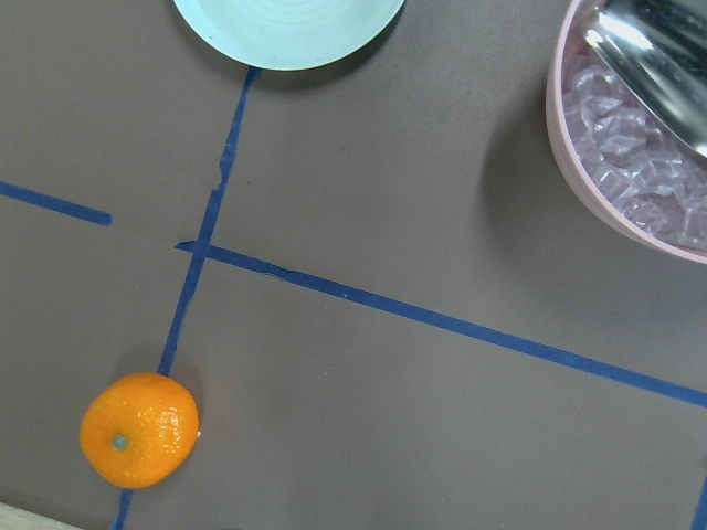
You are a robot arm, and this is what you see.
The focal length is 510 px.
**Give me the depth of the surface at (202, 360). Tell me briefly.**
38.1 cm, roughly.

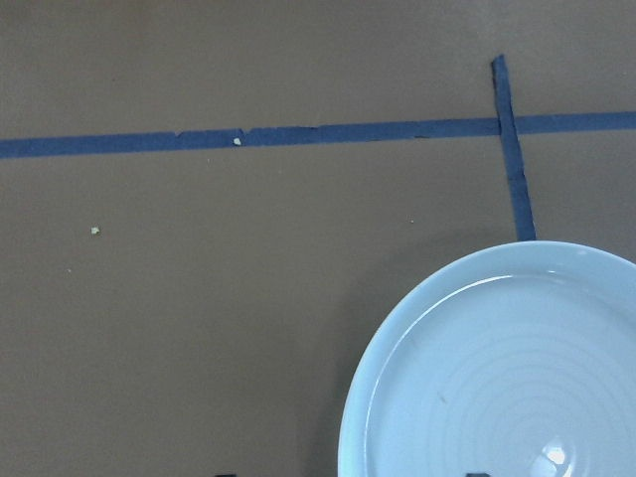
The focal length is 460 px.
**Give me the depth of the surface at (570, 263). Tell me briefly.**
21.4 cm, roughly.

